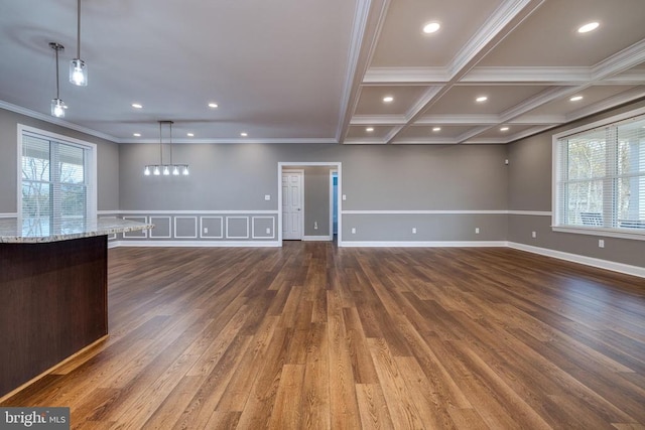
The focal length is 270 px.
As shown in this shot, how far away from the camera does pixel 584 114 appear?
4.59 meters

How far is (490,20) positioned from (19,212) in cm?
697

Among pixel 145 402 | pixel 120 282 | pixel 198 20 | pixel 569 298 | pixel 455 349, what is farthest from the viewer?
pixel 120 282

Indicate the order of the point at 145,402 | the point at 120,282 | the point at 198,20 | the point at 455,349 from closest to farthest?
the point at 145,402
the point at 455,349
the point at 198,20
the point at 120,282

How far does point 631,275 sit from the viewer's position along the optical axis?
12.6ft

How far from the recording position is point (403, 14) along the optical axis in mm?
2352

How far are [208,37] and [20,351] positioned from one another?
2760 mm

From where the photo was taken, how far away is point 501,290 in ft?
10.6

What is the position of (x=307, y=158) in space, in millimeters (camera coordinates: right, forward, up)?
(-350, 6566, 1350)

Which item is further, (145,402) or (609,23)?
(609,23)

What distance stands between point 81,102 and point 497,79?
5.94m

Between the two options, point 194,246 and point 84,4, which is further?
point 194,246

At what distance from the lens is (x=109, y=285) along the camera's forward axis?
3.42 metres

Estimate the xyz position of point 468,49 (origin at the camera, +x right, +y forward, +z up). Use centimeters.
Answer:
(149, 280, 169)

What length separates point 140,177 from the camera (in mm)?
6645

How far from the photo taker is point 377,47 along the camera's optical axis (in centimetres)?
285

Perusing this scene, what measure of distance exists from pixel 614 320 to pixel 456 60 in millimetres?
2898

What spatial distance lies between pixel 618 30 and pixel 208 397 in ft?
14.6

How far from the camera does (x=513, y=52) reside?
2.91m

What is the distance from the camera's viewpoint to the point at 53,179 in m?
5.17

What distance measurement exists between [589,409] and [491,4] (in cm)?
281

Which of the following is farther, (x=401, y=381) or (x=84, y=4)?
(x=84, y=4)

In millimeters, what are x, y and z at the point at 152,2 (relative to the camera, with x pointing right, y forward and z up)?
(-1351, 2184, 1692)
